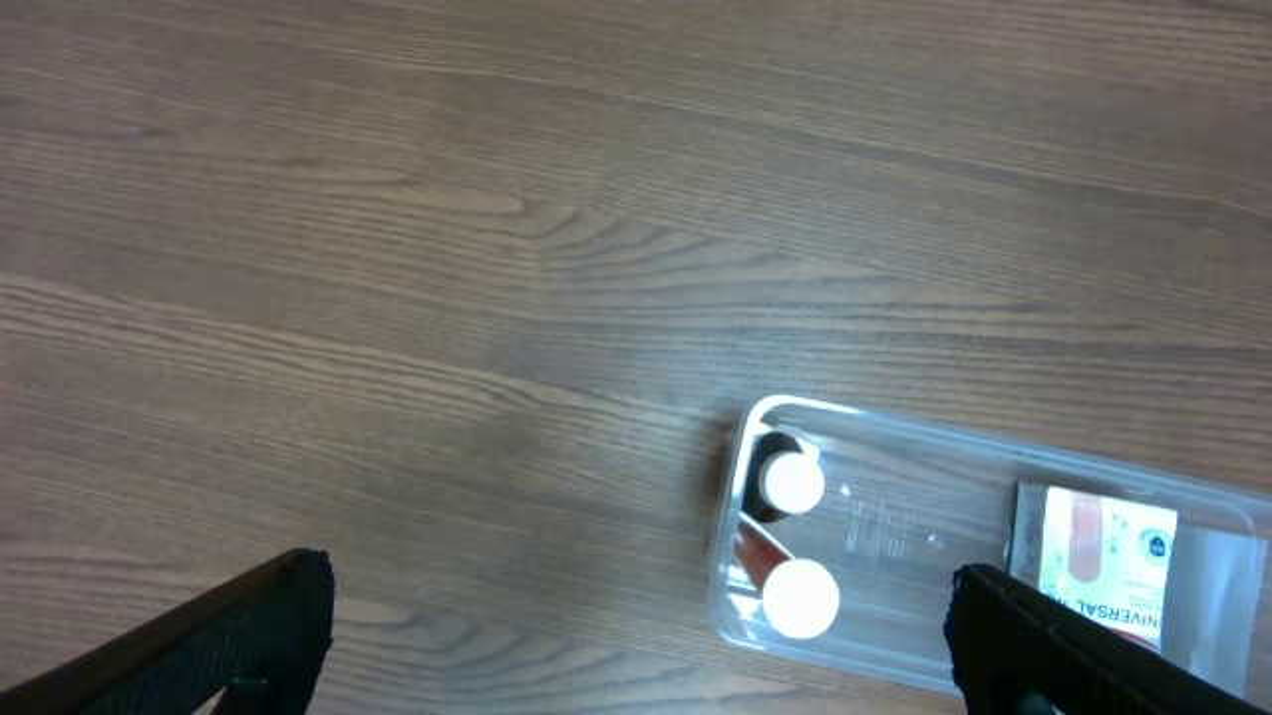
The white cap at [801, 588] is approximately 3 centimetres in width.
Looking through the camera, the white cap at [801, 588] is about 29 centimetres away.
